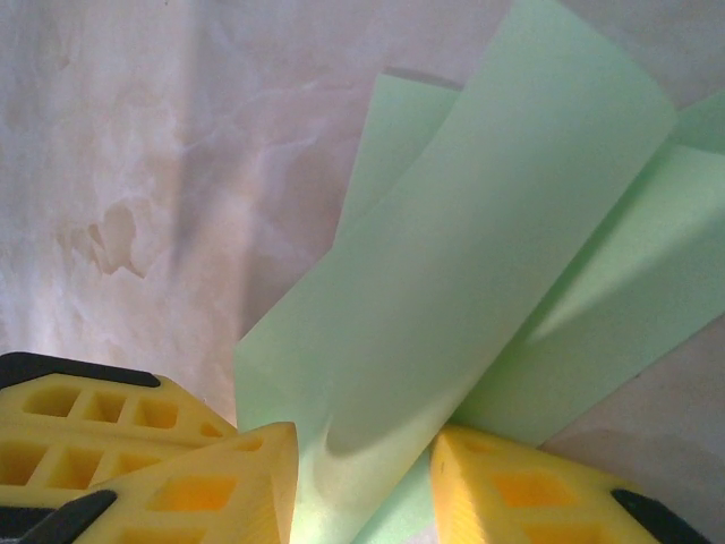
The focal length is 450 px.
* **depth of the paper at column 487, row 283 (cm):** 8
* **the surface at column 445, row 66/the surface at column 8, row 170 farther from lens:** surface at column 8, row 170
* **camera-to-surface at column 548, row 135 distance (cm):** 7
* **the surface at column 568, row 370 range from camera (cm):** 8
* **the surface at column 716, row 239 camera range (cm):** 6
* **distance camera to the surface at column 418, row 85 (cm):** 9
